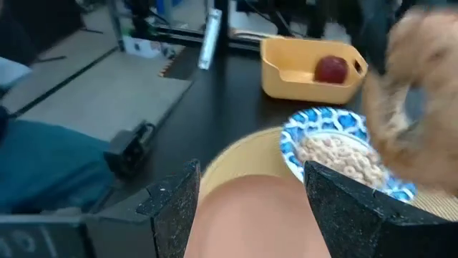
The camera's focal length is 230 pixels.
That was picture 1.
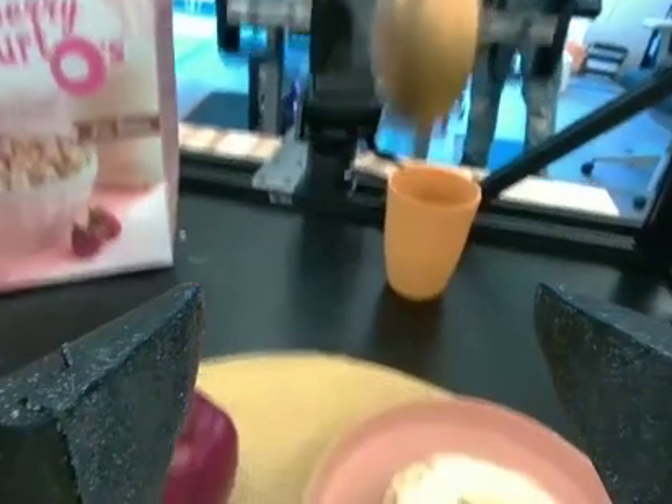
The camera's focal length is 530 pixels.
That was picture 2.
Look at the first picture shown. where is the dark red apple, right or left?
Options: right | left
right
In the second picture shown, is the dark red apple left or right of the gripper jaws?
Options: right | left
left
